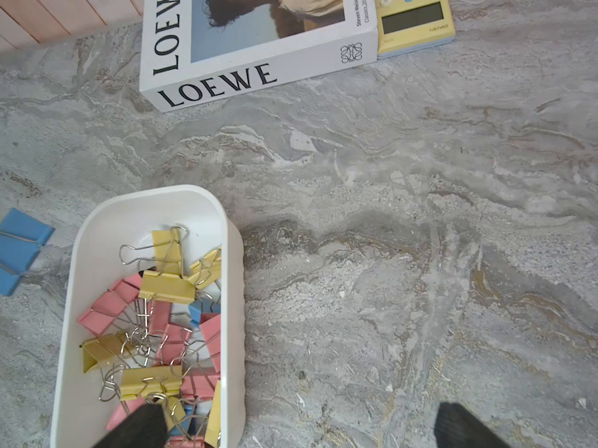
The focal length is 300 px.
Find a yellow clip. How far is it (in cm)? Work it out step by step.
Position in the image: (164, 286)
Edge pixels: (142, 283), (194, 291)
Span in the image = √((194 − 142)² + (291 − 283)²) = 53 px
Actual span ≈ 5.0 cm
Distance = focal length × actual span / span in the image = 300 × 5.0 / 53 = 28.3 cm
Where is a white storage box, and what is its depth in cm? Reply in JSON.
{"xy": [122, 221], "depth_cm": 31.2}
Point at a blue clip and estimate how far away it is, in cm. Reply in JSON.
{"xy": [21, 234], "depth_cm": 39.4}
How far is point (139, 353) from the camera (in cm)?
30.9
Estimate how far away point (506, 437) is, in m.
0.237
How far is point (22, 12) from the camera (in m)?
0.466
